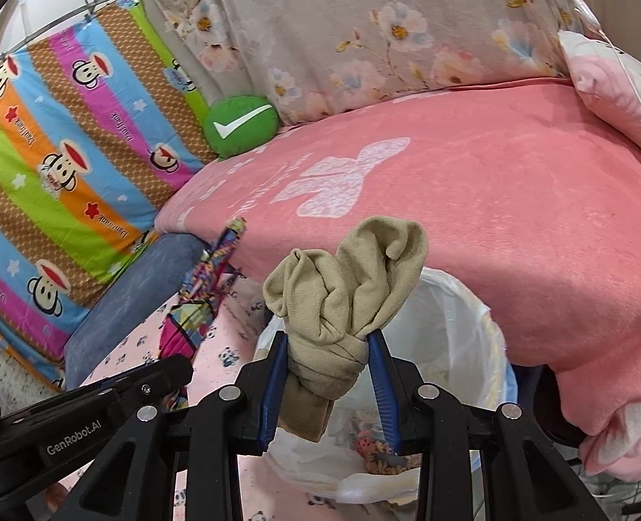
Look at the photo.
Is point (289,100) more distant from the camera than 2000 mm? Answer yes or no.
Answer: no
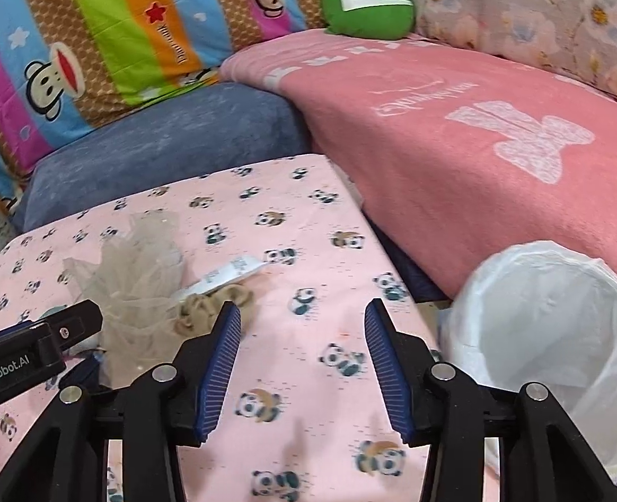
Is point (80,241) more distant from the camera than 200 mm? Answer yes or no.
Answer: yes
